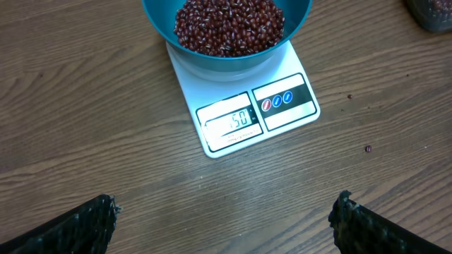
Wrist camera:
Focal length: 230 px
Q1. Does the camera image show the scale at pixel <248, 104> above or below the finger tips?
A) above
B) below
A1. A

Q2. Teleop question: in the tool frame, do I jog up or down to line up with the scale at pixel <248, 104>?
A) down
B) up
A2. A

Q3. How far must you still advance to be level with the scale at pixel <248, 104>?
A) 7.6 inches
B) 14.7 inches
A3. A

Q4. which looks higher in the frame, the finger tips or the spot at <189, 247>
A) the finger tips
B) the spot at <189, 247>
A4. A

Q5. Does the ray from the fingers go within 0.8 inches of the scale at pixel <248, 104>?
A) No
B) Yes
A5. A

